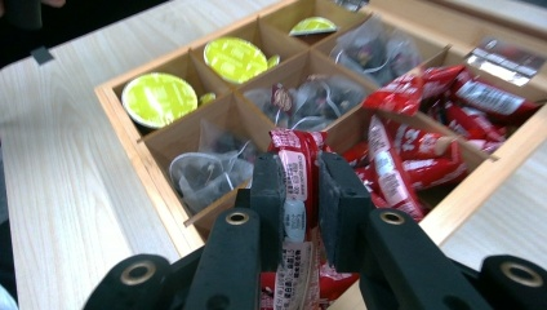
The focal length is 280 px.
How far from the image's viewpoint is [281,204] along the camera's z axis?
0.078 meters

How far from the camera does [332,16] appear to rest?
0.268 m

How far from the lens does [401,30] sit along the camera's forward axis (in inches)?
8.56

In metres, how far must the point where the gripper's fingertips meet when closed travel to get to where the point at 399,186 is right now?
0.059

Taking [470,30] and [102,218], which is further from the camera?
[102,218]

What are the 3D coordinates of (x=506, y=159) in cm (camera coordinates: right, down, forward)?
(11.6, 0.2, 13.9)

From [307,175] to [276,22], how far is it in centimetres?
21.6

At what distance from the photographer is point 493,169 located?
0.136 m

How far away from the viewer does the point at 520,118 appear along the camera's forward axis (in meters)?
0.172

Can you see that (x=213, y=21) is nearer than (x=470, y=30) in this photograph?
No

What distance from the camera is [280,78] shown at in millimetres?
207

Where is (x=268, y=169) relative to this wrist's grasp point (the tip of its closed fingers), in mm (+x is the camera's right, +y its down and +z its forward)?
(-10, -2, -28)

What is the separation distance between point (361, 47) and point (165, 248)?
0.212 metres

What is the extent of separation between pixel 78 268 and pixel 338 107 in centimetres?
22.0

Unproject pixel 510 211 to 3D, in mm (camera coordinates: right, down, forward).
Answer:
(169, 40, 198)

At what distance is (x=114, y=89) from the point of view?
0.210 metres

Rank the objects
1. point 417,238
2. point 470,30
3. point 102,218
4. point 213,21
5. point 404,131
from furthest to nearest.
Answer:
1. point 213,21
2. point 102,218
3. point 470,30
4. point 404,131
5. point 417,238

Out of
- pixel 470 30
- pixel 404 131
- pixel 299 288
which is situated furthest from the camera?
pixel 470 30

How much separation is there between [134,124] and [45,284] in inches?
5.24

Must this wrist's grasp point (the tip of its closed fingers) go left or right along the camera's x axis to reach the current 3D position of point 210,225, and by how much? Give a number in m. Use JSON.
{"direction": "left", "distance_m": 0.041}

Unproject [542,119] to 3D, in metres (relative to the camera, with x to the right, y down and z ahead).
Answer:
(0.146, -0.019, 0.151)

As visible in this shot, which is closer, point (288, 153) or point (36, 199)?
point (288, 153)

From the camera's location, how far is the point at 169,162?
0.189m

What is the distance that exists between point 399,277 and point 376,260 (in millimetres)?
14

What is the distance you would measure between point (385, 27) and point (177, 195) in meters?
0.203

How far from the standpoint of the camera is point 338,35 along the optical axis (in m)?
0.221

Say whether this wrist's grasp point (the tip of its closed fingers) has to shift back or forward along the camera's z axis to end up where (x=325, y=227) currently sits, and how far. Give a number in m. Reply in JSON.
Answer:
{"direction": "back", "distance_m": 0.029}
